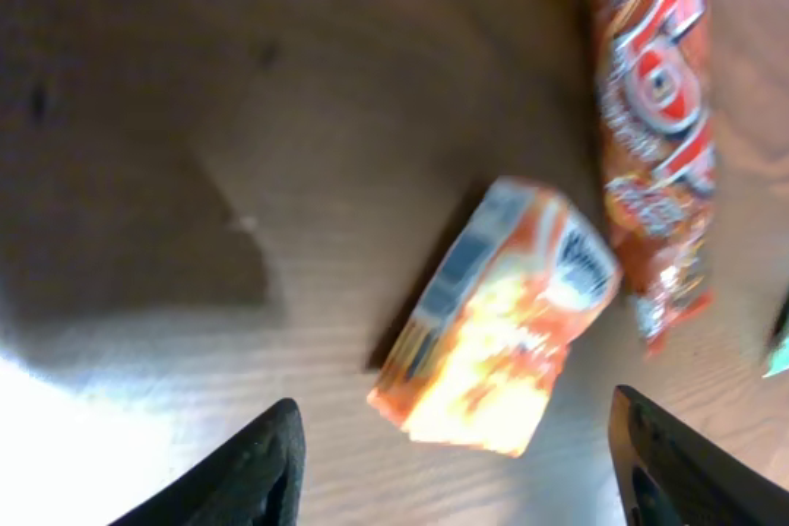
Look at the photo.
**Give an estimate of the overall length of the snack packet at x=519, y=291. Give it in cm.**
7.5

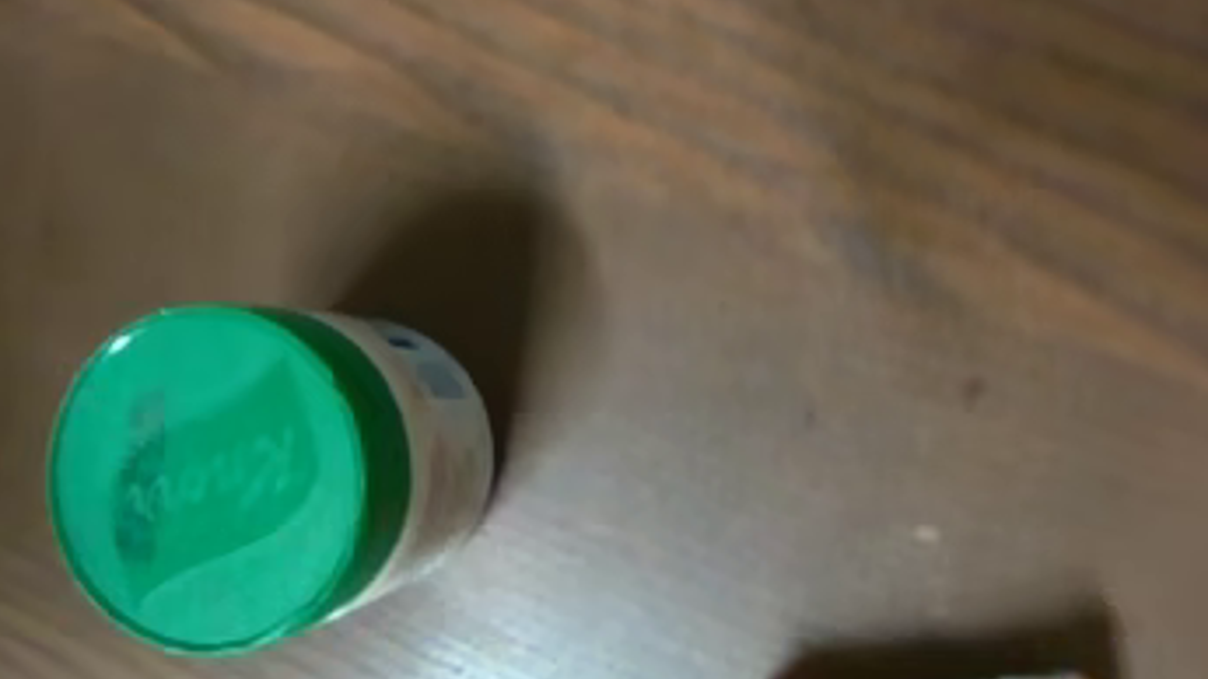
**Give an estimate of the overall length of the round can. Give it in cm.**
9.4

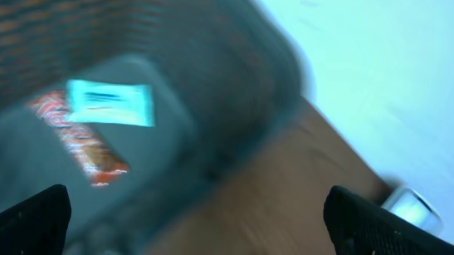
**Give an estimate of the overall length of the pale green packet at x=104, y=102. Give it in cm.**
14.2

